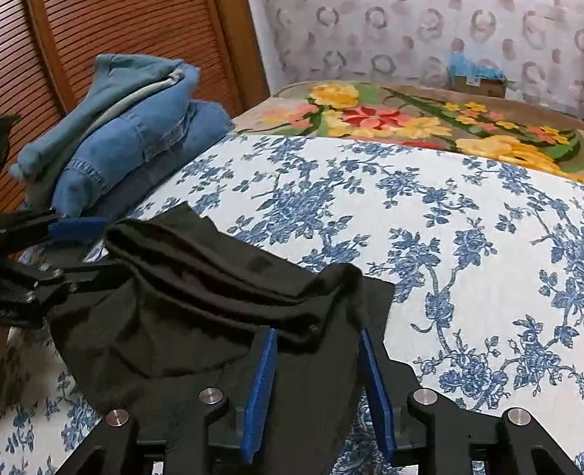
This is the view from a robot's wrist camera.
camera range to pixel (401, 324)	16.5 centimetres
estimated depth of the bed at pixel (500, 276)	17.0 centimetres
